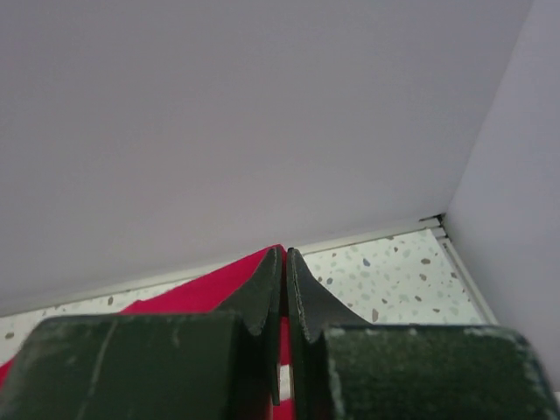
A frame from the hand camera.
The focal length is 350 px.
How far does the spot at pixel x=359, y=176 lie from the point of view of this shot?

657 mm.

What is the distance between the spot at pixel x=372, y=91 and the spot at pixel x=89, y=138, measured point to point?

423 mm.

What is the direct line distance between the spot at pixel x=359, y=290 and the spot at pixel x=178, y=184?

405 mm.

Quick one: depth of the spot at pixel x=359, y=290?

695 mm.

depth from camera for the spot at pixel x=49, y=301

746 mm.

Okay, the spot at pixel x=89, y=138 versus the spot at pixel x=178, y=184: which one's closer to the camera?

The spot at pixel x=89, y=138.

